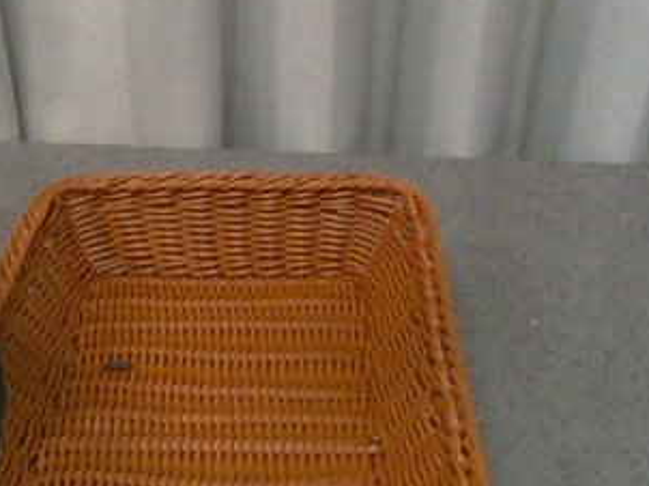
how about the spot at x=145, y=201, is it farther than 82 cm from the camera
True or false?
false
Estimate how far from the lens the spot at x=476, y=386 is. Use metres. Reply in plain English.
In camera coordinates, the spot at x=476, y=386 has a depth of 0.490 m.
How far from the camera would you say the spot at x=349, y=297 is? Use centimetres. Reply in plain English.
The z-distance from the camera to the spot at x=349, y=297 is 52.9 cm.
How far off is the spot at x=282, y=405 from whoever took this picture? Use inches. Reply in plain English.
Along the camera's viewing axis, the spot at x=282, y=405 is 17.9 in out.
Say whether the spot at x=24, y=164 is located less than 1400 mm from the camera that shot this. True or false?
true
